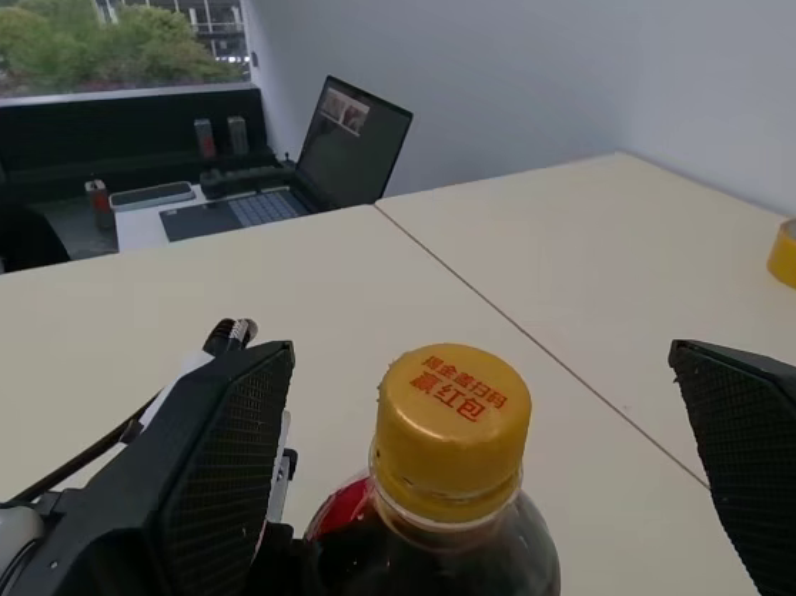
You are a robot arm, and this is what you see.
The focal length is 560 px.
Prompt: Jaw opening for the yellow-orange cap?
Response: 0.025 meters

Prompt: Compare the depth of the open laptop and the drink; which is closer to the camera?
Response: the drink

